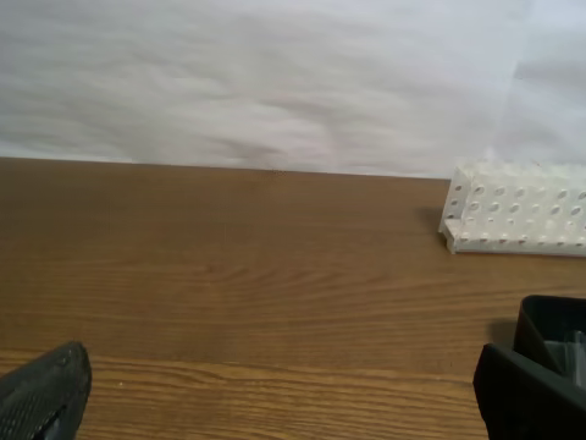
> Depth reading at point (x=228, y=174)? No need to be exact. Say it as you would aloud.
Sixty-two centimetres.
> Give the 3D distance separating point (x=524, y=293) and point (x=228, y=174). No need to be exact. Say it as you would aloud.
Forty-three centimetres.
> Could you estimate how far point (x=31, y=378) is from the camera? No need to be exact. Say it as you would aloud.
Eight centimetres.
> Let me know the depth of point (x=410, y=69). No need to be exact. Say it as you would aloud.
Fifty-six centimetres.
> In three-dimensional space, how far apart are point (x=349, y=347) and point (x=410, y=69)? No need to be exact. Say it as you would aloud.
Forty-one centimetres.
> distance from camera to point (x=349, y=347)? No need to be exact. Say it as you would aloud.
Thirty-three centimetres.
